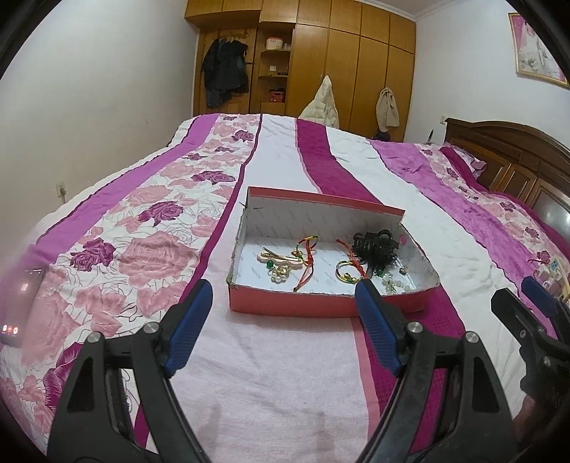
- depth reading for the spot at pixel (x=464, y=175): 107 cm
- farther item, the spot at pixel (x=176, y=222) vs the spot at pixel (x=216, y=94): the spot at pixel (x=216, y=94)
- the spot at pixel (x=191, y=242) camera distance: 32 cm
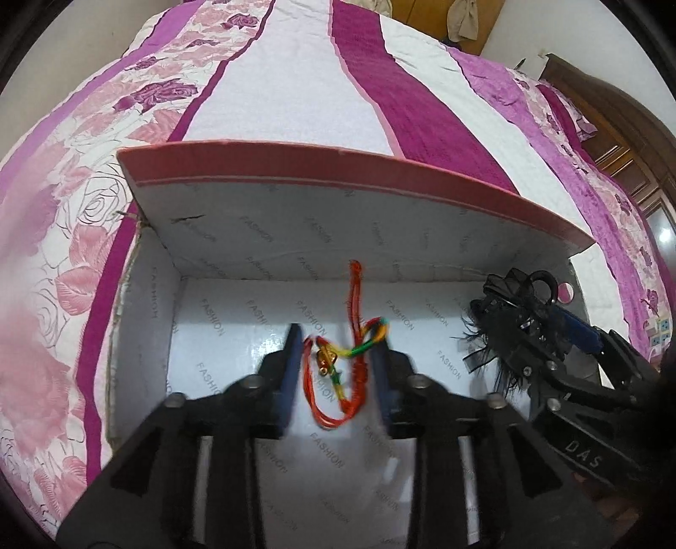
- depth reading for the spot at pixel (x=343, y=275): 14 cm
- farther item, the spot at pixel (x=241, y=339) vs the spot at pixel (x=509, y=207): the spot at pixel (x=241, y=339)
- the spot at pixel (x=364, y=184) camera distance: 8 cm
